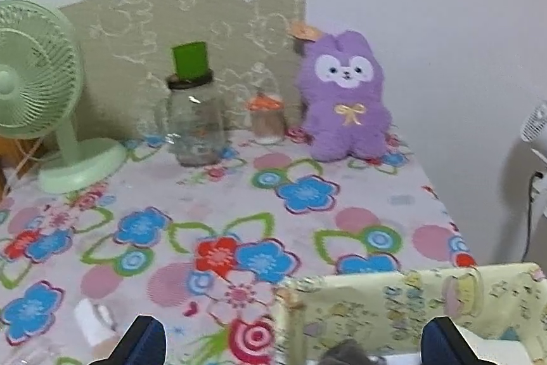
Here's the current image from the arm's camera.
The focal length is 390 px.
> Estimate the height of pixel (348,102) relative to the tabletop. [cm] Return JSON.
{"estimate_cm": 8}
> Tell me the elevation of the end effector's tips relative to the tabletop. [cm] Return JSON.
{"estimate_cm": 17}
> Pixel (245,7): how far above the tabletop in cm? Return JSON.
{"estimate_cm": 22}
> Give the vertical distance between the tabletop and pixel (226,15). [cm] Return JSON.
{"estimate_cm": 21}
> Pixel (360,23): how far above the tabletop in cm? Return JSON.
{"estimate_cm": 19}
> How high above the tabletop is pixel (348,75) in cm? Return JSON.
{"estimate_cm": 12}
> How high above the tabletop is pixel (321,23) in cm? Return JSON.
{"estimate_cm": 19}
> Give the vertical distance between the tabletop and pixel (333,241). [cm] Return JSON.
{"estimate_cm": 0}
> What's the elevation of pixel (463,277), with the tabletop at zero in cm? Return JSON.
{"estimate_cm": 10}
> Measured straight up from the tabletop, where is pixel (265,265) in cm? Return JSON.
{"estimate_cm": 0}
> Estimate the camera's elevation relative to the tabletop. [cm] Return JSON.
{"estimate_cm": 28}
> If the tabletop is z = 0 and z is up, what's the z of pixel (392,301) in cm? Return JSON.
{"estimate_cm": 8}
